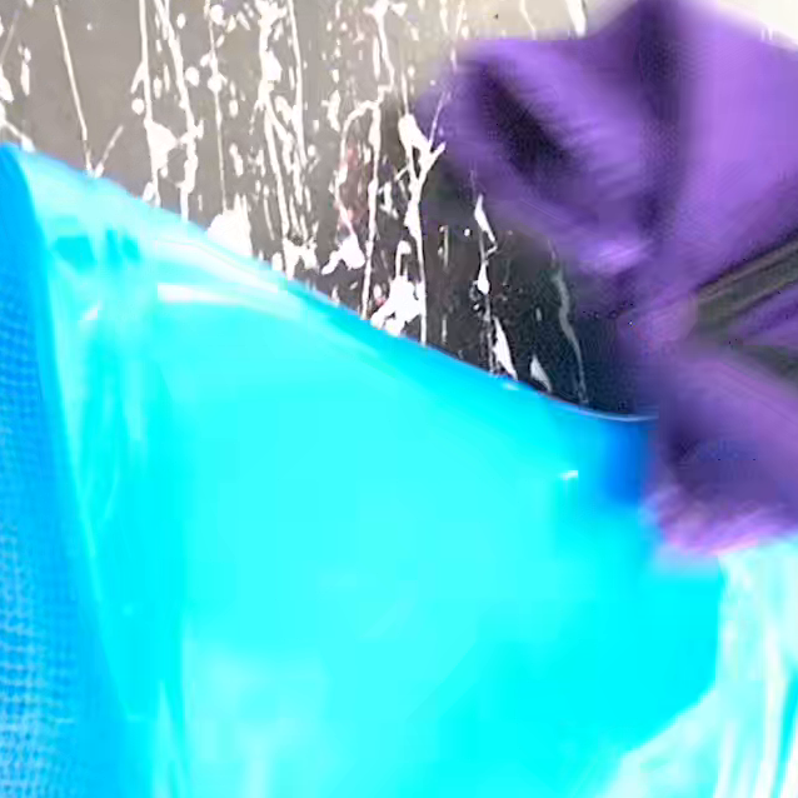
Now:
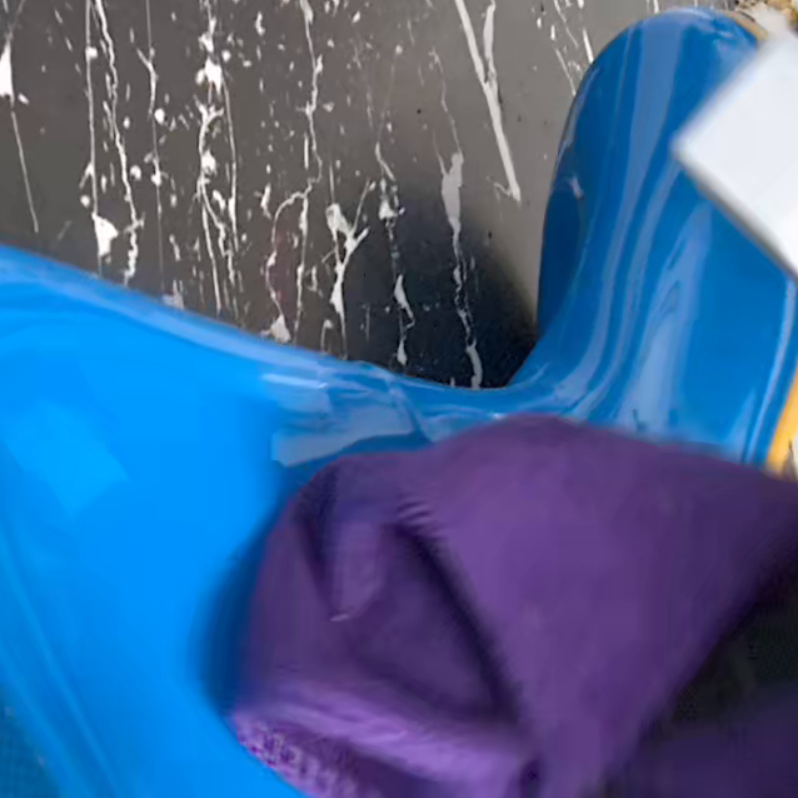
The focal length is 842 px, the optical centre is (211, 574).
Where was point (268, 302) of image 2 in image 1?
[338, 222]
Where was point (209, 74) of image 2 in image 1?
out of view
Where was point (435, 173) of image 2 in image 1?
hidden
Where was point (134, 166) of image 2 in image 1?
[190, 70]
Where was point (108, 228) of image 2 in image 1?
[163, 137]
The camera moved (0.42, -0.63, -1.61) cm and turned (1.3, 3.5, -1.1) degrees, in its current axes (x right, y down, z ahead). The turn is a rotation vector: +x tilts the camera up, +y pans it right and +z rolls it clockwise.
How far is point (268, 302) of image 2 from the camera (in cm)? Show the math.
In image 1: (338, 222)
Lens distortion: small, but non-square pixels can throw off triangulation
Depth by eye ~ 20.6 cm
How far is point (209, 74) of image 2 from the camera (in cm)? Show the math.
In image 1: out of view, so can't triangulate
Depth by eye ~ 20.1 cm
